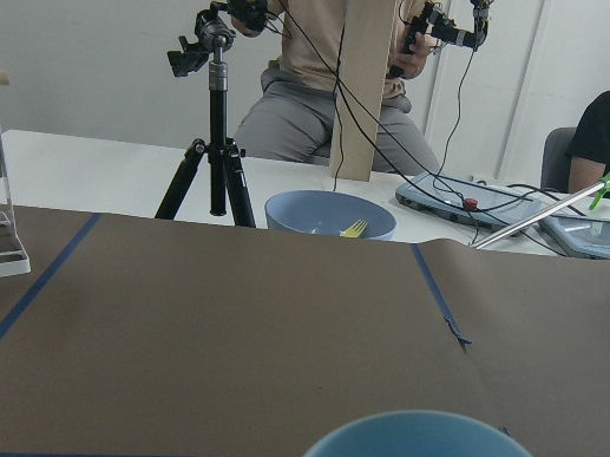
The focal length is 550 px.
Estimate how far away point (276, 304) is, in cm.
55.4
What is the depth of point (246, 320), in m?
0.52
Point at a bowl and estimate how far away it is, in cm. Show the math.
Position in the image: (295, 211)
Endpoints: (265, 207), (394, 219)
Size in pixels = √((394 - 265)² + (219 - 207)²) = 130 px
Real size ≈ 19.5 cm
Distance from the camera = focal length · real size / size in pixels = 550 · 19.5 / 130 = 82.5 cm
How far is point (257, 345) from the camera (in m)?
0.49
